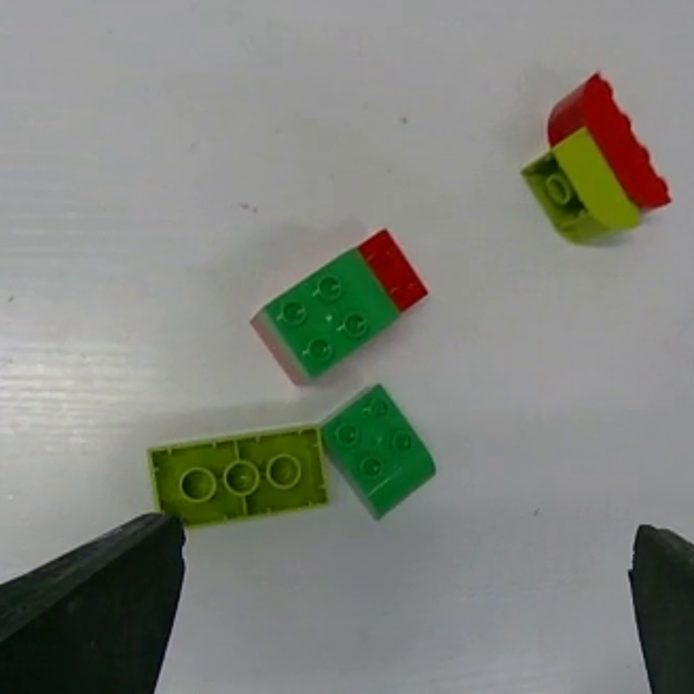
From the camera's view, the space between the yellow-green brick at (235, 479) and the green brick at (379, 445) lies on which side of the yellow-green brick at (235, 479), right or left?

Right

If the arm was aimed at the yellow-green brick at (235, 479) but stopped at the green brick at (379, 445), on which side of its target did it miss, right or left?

Right

